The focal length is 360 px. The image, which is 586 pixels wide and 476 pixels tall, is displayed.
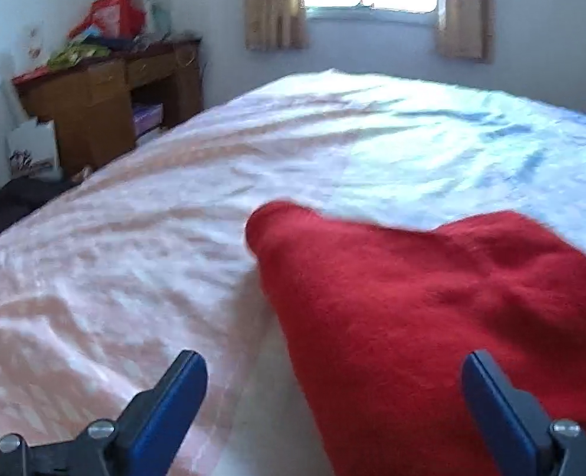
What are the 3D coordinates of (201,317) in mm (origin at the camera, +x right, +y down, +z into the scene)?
(-61, 51, 231)

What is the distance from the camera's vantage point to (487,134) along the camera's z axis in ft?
2.047

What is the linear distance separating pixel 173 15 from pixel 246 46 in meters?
0.654

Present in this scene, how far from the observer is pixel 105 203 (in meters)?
0.381

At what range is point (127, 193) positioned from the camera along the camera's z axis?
15.69 inches

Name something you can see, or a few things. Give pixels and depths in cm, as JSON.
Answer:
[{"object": "brown wooden desk", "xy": [106, 113], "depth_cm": 147.4}, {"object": "red bag", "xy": [108, 17], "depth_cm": 167.6}, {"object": "sweater", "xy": [448, 326], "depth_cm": 15.4}, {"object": "wide bed", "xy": [118, 267], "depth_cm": 27.6}, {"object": "white paper bag", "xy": [30, 150], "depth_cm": 143.4}]

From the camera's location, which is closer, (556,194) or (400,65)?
(556,194)

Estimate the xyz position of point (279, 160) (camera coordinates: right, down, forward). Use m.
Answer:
(-0.019, -0.103, 0.474)

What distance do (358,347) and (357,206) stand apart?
0.233 meters

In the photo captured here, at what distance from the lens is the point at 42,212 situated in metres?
0.391

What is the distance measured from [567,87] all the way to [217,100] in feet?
7.590

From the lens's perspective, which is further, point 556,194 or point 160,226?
point 556,194

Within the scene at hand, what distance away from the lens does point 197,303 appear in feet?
0.796

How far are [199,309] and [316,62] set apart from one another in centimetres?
218.3

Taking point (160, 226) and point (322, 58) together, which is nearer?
point (160, 226)

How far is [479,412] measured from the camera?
0.084 meters

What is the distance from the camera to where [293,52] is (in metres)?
2.083

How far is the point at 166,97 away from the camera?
6.662 feet
